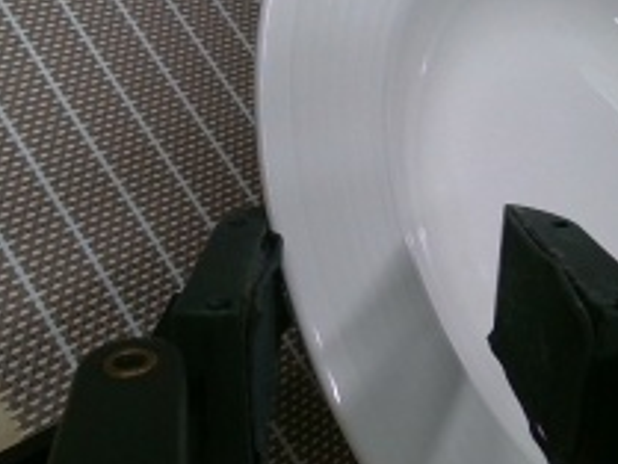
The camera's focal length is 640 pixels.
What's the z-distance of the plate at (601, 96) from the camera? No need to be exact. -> Roughly 0.19 m.
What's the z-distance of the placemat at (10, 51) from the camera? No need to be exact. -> Roughly 0.14 m.
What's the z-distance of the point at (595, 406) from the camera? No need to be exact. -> Roughly 0.07 m.
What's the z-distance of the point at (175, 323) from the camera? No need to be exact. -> Roughly 0.07 m.
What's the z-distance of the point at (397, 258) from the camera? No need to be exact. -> Roughly 0.10 m.
